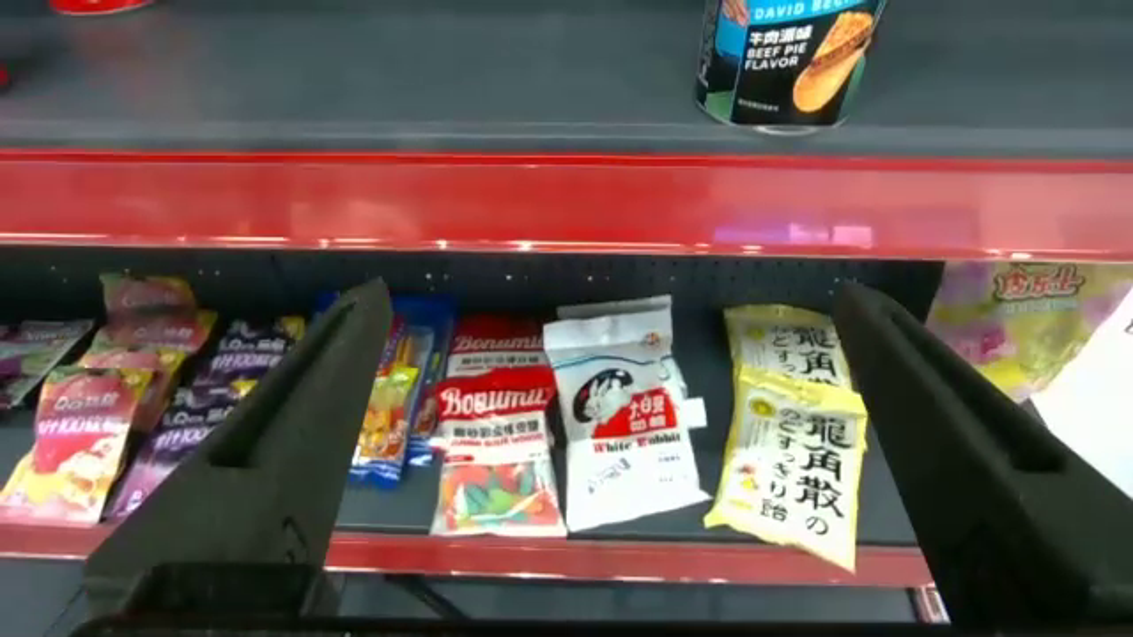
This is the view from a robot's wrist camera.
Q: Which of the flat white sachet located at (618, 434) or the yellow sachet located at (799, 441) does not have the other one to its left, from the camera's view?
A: the flat white sachet
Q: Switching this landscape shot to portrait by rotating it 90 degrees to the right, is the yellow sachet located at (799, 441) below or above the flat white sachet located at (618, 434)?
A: below
